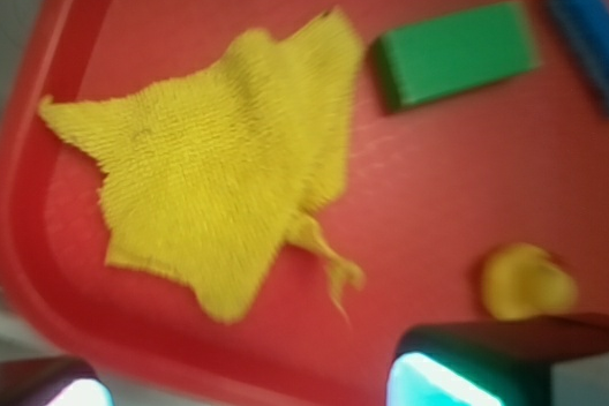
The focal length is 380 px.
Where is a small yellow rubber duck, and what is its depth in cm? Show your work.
Pixel: (527, 280)
Edge pixels: (480, 286), (569, 274)
Span in pixels = √((569 - 480)² + (286 - 274)²) = 90 px
True span ≈ 3.2 cm
Depth = focal length · true span / span in pixels = 380 · 3.2 / 90 = 13.5 cm
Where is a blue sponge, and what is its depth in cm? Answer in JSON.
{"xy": [599, 36], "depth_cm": 14.1}
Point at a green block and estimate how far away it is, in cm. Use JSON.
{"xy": [458, 55], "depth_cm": 13.4}
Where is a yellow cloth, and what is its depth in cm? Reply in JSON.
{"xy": [213, 179], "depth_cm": 12.3}
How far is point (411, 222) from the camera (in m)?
0.152
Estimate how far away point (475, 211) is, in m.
0.154
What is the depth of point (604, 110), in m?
0.157
